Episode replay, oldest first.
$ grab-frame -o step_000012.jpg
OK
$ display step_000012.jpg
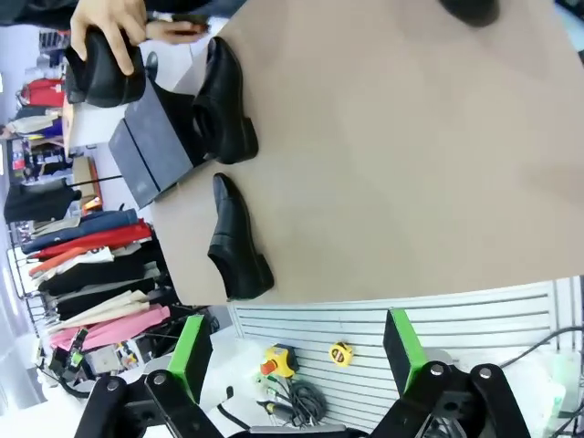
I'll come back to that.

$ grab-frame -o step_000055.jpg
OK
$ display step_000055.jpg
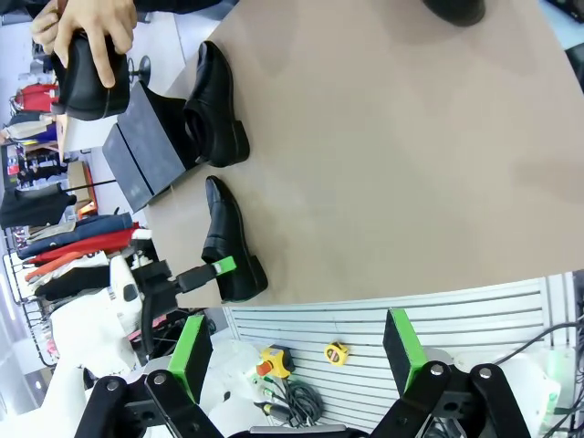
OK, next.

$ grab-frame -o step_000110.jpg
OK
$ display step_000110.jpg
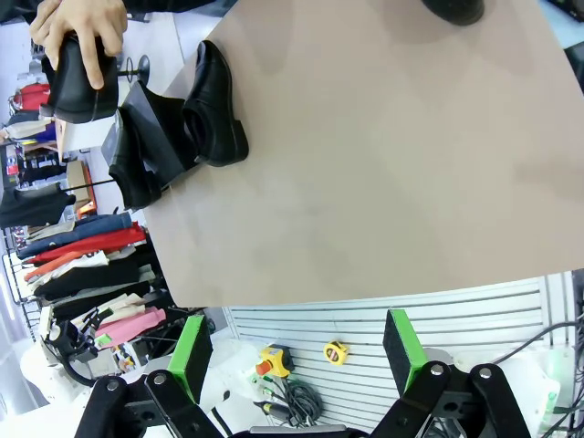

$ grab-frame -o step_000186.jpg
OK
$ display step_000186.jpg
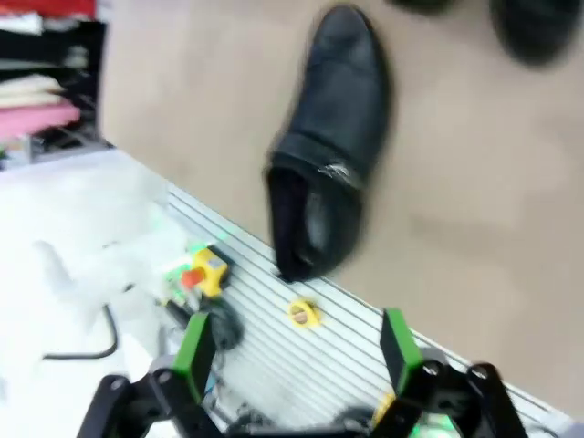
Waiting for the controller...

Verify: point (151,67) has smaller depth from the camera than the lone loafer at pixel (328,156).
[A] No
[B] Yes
A
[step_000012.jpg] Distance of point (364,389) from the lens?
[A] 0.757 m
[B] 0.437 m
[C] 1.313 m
A
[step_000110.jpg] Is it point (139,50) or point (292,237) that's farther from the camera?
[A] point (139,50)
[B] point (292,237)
A
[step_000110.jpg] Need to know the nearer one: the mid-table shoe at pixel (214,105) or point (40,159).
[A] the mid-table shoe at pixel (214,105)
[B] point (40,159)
A
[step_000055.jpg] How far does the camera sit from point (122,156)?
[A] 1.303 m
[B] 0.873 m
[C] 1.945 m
B
